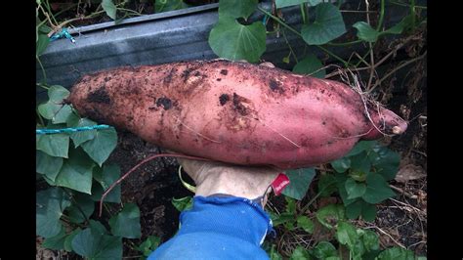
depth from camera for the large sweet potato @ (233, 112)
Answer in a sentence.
The depth of the large sweet potato @ (233, 112) is 36.4 inches.
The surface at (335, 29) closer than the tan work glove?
No.
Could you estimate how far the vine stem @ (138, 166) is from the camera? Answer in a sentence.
Judging by eye, the vine stem @ (138, 166) is 39.2 inches from the camera.
